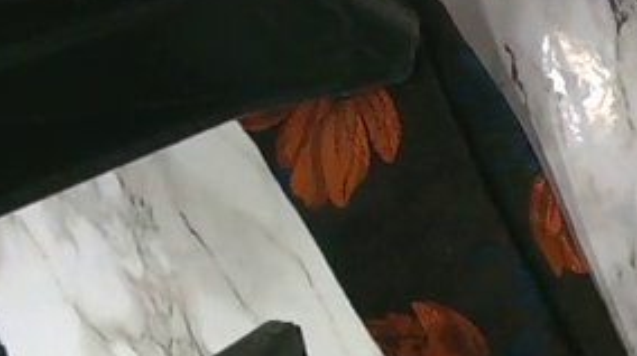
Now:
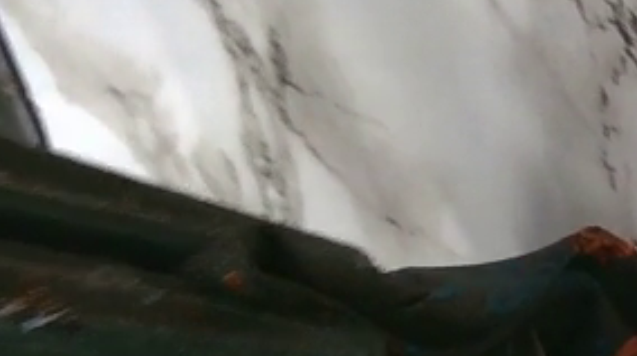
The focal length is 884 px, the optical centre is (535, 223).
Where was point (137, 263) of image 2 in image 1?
moved
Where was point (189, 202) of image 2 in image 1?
moved
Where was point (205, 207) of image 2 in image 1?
moved
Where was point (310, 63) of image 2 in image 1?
out of view
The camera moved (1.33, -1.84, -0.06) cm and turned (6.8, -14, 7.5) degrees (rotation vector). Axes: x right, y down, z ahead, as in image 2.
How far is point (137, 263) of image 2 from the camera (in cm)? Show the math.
Same point in image 1: it moved, so can't triangulate
Depth by eye ≈ 8.4 cm
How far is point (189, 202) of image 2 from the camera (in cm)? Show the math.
Same point in image 1: it moved, so can't triangulate
Depth by eye ≈ 9.0 cm
